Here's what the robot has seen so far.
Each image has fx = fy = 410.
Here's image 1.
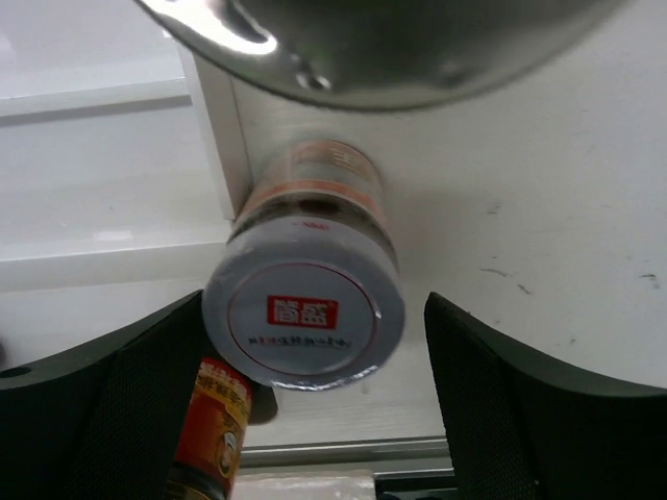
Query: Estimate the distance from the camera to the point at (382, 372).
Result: 0.266 m.
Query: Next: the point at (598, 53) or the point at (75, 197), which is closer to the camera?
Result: The point at (598, 53).
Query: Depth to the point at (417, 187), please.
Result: 0.200 m.
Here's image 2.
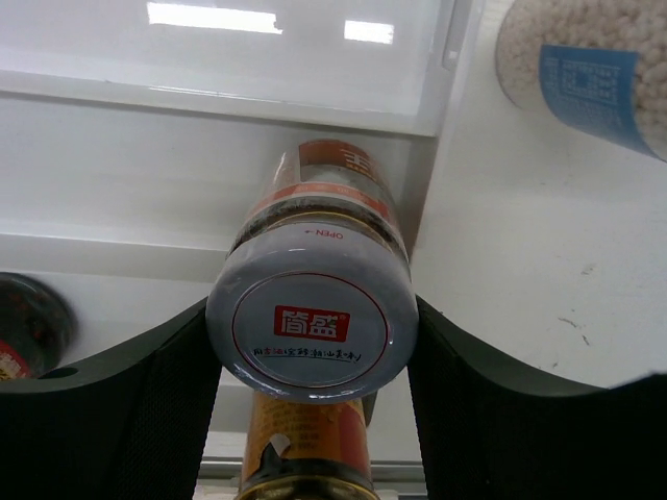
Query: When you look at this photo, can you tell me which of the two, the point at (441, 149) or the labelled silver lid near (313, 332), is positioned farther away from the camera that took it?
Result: The point at (441, 149).
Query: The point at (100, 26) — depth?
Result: 0.165 m.
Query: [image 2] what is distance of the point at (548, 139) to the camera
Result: 0.201 m.
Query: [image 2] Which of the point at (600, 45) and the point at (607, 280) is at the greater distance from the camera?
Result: The point at (607, 280).
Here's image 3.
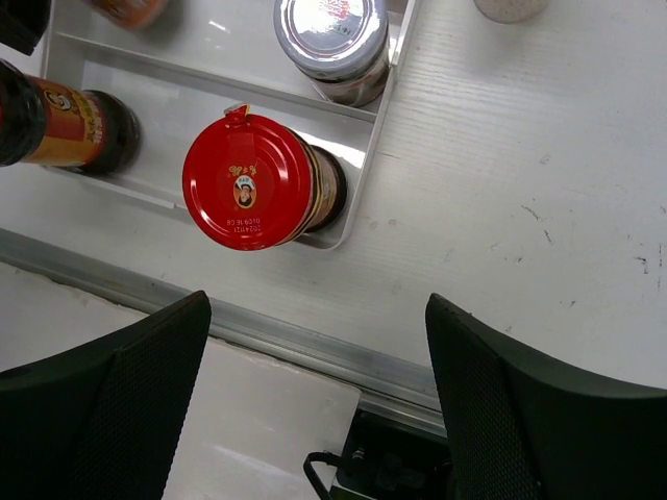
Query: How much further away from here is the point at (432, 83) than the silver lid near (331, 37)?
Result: 0.087 m.
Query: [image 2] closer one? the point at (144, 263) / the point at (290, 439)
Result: The point at (290, 439).
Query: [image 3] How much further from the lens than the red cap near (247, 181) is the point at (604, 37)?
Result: 0.087 m.
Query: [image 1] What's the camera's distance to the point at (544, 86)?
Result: 0.174 m.
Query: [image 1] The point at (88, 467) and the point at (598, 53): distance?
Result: 0.219 m.
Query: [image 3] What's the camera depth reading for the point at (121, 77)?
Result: 0.343 m.
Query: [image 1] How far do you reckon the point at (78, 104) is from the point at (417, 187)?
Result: 0.157 m.
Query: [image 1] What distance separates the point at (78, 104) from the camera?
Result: 0.176 m.
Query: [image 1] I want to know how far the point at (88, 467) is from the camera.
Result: 0.077 m.
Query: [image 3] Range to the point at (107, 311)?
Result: 0.378 m.
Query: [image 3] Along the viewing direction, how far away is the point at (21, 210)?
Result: 0.388 m.
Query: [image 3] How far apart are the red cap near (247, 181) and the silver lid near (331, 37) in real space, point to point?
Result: 0.093 m.
